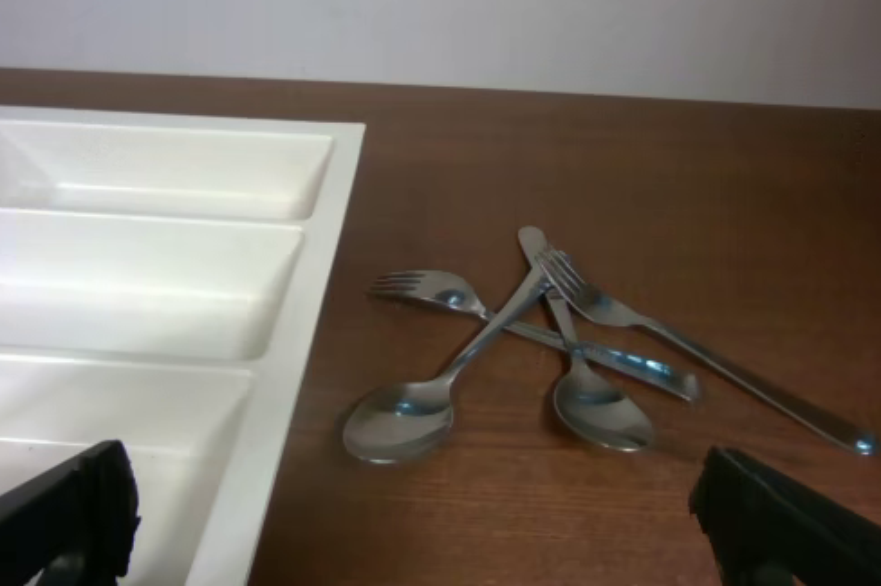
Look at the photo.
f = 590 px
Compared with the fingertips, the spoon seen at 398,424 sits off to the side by 0.008 metres left.
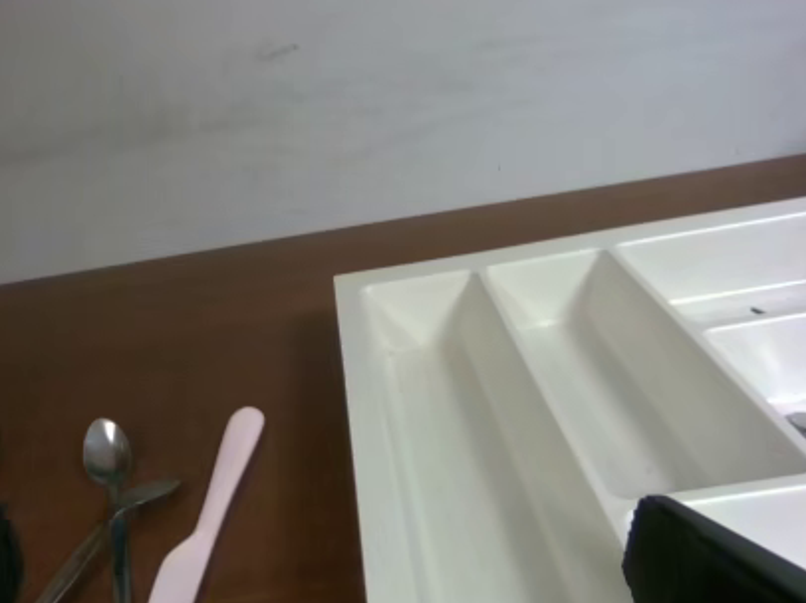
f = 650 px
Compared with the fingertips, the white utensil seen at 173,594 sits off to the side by 0.070 metres left.
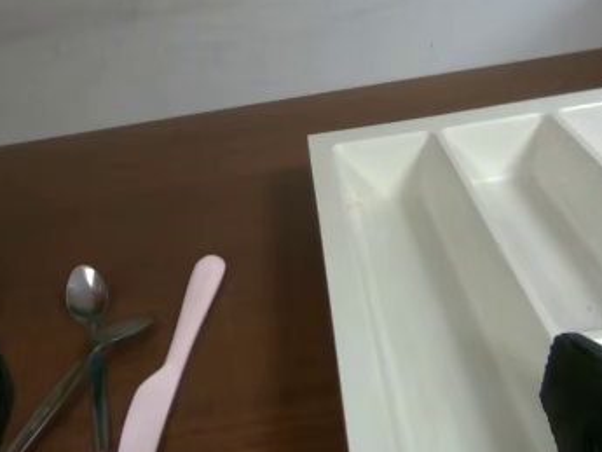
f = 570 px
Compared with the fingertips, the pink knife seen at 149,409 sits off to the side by 0.070 metres left.
